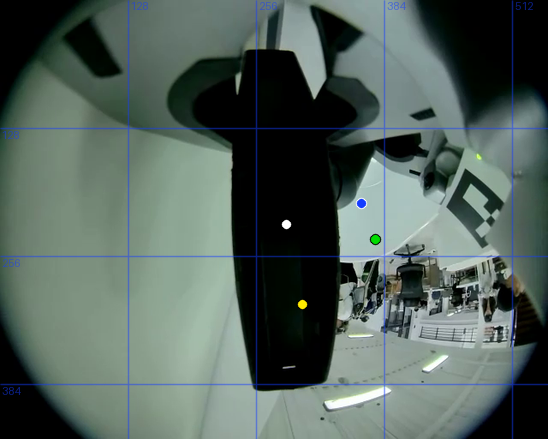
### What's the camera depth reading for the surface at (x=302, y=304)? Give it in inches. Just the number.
1.8

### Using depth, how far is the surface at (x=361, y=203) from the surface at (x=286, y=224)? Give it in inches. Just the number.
42.2

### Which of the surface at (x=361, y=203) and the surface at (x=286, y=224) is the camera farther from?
surface at (x=361, y=203)

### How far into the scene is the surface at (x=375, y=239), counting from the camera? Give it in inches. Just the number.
31.9

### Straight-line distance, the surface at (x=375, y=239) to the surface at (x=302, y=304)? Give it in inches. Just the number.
42.3

